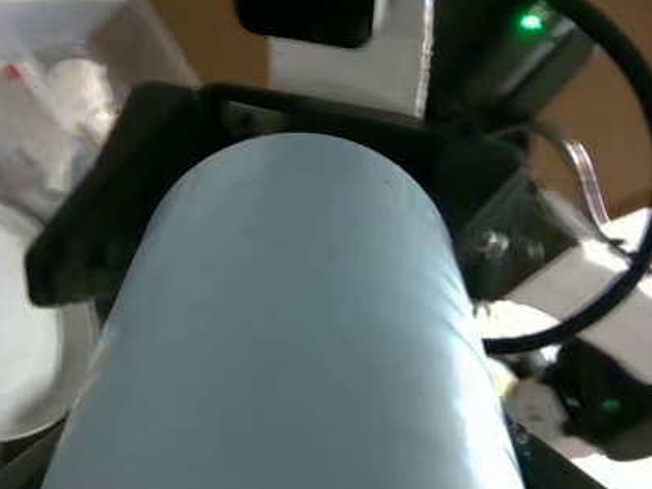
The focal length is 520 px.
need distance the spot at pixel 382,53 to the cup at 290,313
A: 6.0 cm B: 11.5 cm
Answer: B: 11.5 cm
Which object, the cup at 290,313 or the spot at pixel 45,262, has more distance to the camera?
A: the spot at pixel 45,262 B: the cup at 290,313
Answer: A: the spot at pixel 45,262
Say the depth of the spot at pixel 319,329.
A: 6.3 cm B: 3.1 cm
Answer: A: 6.3 cm
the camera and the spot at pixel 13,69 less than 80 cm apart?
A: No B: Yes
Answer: B: Yes
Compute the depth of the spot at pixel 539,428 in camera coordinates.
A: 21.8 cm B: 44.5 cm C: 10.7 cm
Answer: B: 44.5 cm
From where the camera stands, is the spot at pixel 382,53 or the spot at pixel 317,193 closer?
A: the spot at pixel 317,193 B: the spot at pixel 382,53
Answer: A: the spot at pixel 317,193
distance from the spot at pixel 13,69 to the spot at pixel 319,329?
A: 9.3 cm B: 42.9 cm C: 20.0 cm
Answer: B: 42.9 cm
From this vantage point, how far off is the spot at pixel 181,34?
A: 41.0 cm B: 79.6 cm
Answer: B: 79.6 cm
